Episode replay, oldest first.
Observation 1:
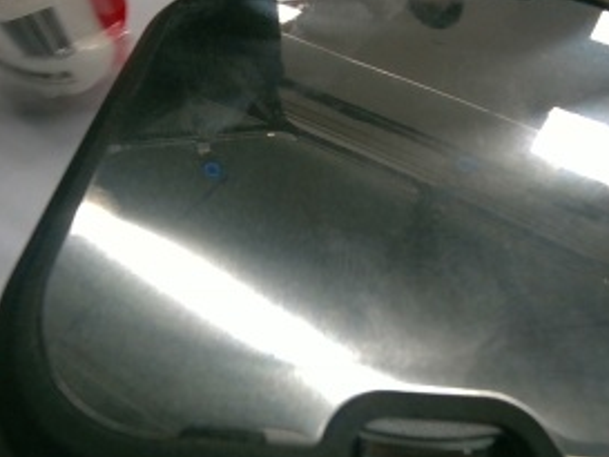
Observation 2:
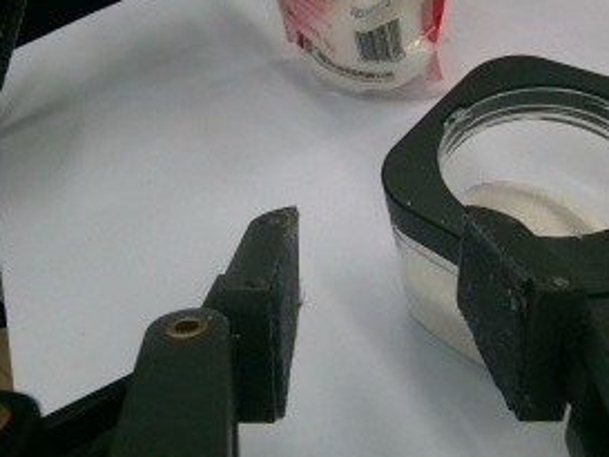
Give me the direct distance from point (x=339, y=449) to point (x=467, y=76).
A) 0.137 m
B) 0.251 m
A) 0.137 m
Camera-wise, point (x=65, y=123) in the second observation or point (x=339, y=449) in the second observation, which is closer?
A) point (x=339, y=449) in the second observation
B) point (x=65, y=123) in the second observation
A) point (x=339, y=449) in the second observation
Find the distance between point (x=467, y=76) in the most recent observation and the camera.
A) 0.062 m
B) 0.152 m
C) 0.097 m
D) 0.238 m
B) 0.152 m
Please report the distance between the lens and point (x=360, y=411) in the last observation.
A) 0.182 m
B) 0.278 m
A) 0.182 m
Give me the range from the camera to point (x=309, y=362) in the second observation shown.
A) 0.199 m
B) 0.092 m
A) 0.199 m
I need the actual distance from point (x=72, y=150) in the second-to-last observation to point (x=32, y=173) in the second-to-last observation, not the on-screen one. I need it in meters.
0.020 m
